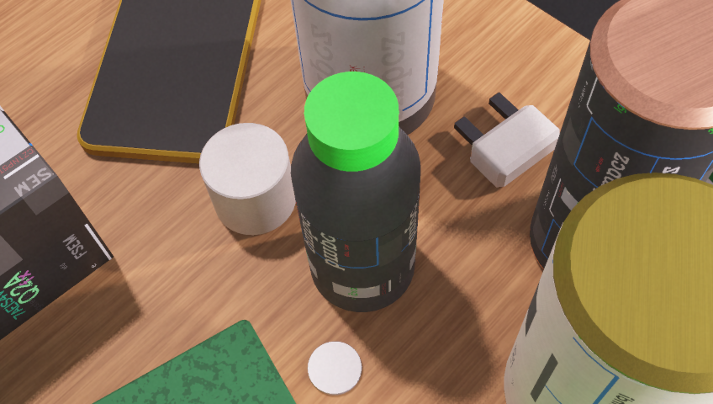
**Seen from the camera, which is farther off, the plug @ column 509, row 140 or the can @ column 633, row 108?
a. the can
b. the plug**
b

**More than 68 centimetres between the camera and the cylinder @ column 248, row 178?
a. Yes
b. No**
b

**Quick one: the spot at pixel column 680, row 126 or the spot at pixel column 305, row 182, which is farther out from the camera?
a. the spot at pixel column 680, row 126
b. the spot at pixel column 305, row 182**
b

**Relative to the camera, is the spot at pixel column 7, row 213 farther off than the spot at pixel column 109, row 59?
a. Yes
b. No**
b

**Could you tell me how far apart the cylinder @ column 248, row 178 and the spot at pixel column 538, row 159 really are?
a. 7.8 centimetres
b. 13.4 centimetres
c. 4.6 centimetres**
b

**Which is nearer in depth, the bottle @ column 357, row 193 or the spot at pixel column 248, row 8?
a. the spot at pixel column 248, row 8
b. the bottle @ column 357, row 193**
b

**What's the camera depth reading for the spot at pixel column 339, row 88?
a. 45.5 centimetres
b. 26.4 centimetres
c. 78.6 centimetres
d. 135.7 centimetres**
b

